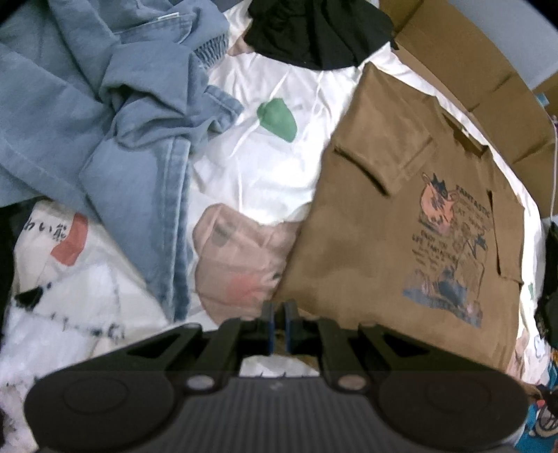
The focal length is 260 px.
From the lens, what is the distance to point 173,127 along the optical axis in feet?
0.680

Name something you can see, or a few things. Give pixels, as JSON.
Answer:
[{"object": "flat brown cardboard", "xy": [471, 77]}]

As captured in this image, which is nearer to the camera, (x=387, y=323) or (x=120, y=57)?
(x=120, y=57)

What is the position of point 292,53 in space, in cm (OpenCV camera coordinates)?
(2.9, -28.9, 31.7)

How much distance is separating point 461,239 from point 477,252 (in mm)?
51

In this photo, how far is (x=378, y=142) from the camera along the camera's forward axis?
0.333 metres

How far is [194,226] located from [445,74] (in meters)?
0.740

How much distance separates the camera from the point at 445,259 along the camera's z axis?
0.331 meters

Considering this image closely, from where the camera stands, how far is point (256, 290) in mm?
277

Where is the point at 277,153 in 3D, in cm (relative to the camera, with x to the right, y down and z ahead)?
(0.5, -10.8, 29.8)

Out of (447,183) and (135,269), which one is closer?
(135,269)

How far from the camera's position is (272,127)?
0.301 metres

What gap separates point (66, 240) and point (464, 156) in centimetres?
65.3

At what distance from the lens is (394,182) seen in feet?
1.095

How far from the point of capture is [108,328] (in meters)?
0.230

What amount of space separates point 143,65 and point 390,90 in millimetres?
378

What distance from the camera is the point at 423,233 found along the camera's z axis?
0.332 m

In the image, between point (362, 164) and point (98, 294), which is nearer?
point (98, 294)
